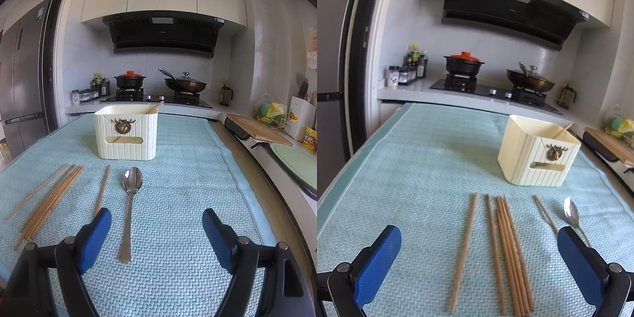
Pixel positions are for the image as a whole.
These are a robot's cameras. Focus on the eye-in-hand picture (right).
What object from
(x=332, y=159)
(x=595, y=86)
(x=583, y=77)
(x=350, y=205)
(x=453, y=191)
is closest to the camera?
(x=350, y=205)

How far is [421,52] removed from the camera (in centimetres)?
114.9

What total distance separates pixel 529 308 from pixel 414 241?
188 millimetres

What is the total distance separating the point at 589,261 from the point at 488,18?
1.369m

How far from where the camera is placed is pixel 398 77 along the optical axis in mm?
826

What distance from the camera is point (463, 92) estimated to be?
3.009ft

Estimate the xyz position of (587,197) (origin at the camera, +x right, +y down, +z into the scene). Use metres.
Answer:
(0.298, 0.098, 0.430)

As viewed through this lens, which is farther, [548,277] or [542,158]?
[542,158]

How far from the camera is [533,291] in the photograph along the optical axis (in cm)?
19.9

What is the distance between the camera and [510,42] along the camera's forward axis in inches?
46.81

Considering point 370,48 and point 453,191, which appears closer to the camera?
point 453,191

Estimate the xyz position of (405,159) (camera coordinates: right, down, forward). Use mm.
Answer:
(-168, 0, 425)

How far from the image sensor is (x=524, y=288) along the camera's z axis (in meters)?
0.202

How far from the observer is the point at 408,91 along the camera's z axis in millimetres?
803

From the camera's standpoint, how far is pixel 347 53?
0.607m

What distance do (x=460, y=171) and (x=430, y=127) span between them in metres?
0.255

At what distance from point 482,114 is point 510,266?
26.82 inches
